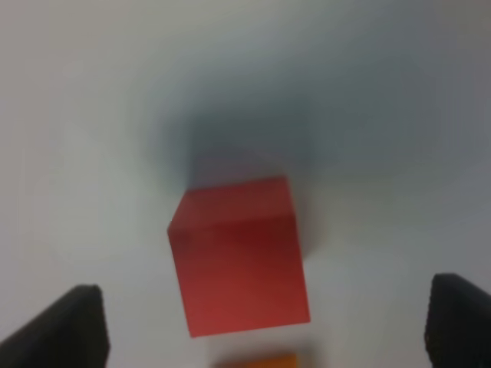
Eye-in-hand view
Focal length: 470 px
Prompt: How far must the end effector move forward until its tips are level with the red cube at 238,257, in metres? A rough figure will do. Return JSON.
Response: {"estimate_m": 0.03}

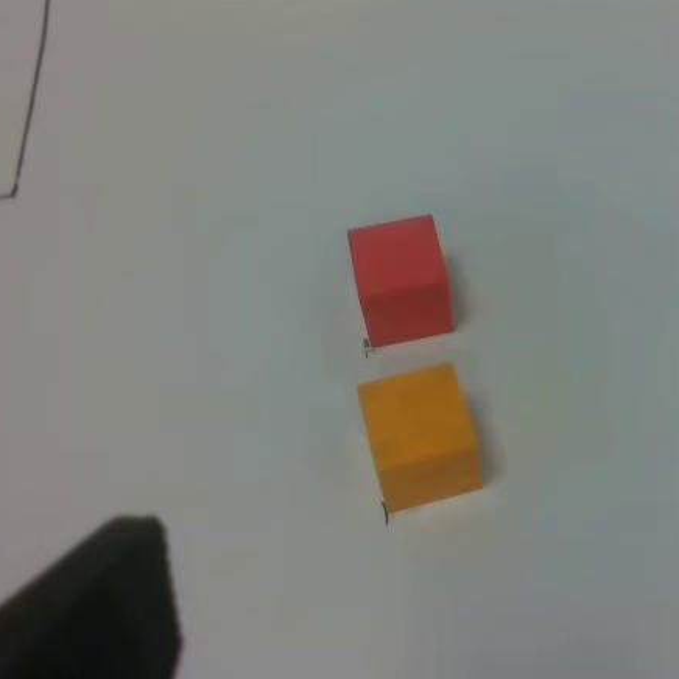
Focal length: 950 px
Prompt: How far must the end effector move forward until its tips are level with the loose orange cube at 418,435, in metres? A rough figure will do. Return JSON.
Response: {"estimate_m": 0.22}

